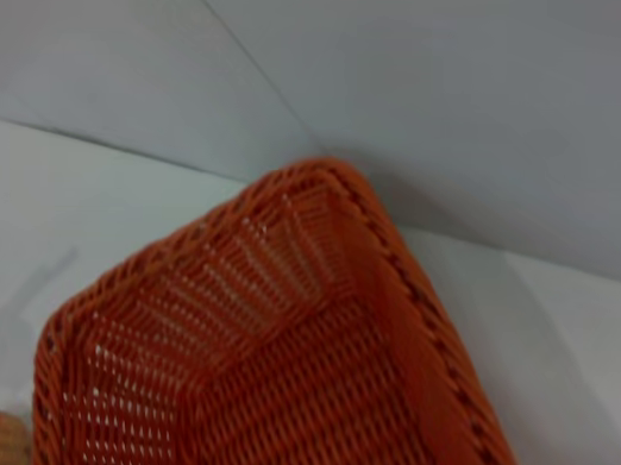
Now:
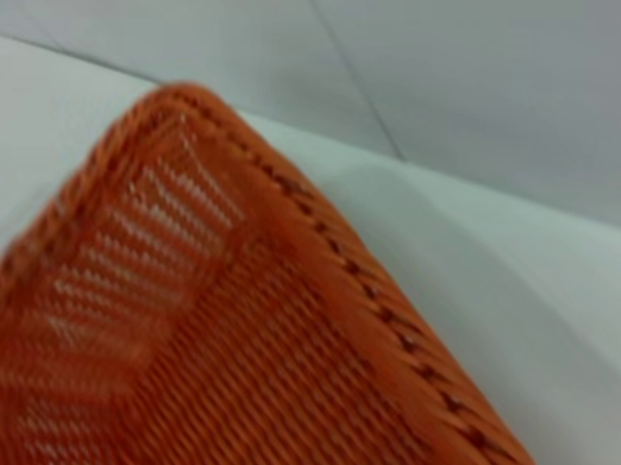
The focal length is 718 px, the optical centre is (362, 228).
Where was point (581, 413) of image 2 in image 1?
[578, 461]
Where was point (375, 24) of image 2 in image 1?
[357, 120]
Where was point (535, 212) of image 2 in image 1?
[523, 269]
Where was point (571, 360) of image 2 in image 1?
[566, 411]
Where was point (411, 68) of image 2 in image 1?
[394, 153]
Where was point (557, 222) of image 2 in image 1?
[543, 279]
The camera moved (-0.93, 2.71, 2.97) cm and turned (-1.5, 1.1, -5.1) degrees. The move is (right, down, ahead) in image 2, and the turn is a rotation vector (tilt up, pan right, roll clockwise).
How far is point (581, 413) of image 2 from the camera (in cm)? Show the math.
In image 1: (578, 461)
Lens distortion: small
Without the rotation = (578, 461) rotated by (1.5, -1.1, 5.1) degrees = (541, 457)
Shift in y = 457 − 413 = 44 px
Pixels from centre = 457 − 228 = 229 px
Depth = (focal length × move down − pixels from centre × move ahead) ÷ shift = (718 × 2.71 − 229 × 2.97) ÷ 44 = (1945.78 − 680.13) ÷ 44 = 1265.65 ÷ 44 = 28.8 cm
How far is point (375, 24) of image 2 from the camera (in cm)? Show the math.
In image 1: (357, 120)
Lens distortion: small
Without the rotation = (357, 120) rotated by (1.5, -1.1, 5.1) degrees = (354, 100)
Shift in y = 100 − 24 = 76 px
Pixels from centre = 100 − 228 = -128 px
Depth = (focal length × move down − pixels from centre × move ahead) ÷ shift = (718 × 2.71 − (-128) × 2.97) ÷ 76 = (1945.78 − (-380.16)) ÷ 76 = 2325.94 ÷ 76 = 30.6 cm
